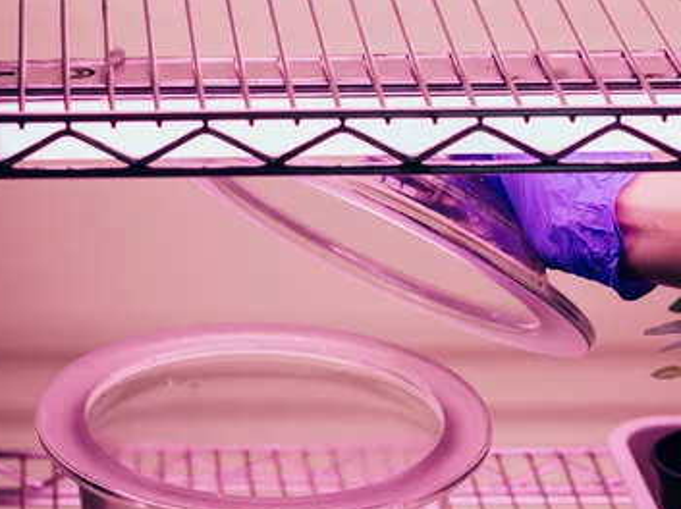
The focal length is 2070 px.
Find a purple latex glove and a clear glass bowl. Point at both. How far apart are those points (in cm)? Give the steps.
Purple latex glove: pixel (573, 222), depth ≈ 120.6 cm
Clear glass bowl: pixel (263, 508), depth ≈ 111.0 cm
Gap in the image plane ≈ 24.5 cm
Depth gap = 120.6 − 111.0 = 9.6 cm
Distance = √(gap in the image plane² + depth gap²) = √(24.5² + 9.6²) = 26.3 cm
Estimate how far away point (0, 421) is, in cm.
148.8
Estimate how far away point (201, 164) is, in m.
1.078
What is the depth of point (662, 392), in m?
1.521
